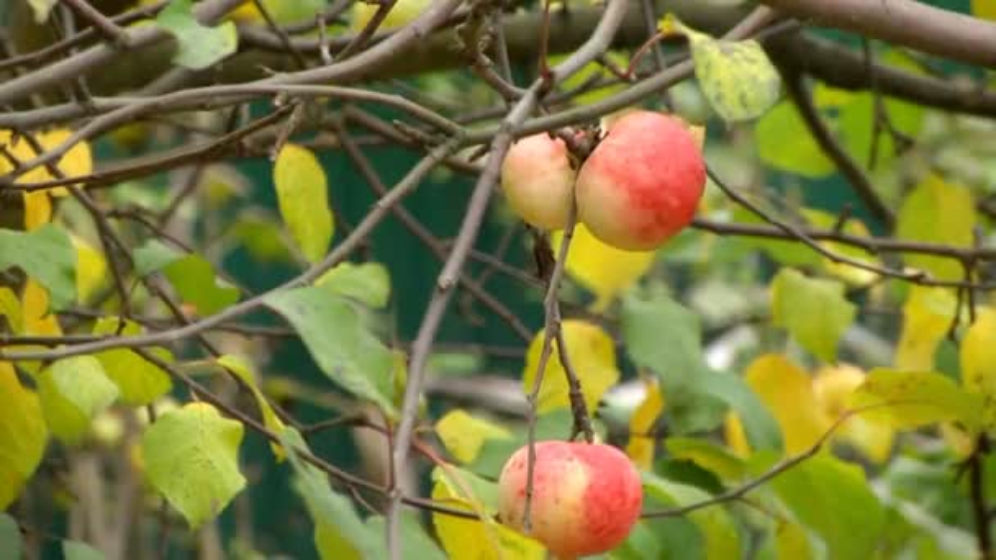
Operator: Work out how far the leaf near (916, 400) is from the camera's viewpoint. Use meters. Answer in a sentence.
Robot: The range from the camera to the leaf near (916, 400) is 1.38 meters.
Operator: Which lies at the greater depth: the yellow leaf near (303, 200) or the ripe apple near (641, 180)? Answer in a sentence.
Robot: When the yellow leaf near (303, 200) and the ripe apple near (641, 180) are compared by camera distance, the farther is the yellow leaf.
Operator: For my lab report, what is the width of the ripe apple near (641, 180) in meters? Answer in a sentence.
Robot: A grasp on the ripe apple near (641, 180) requires a jaw opening of about 0.06 meters.
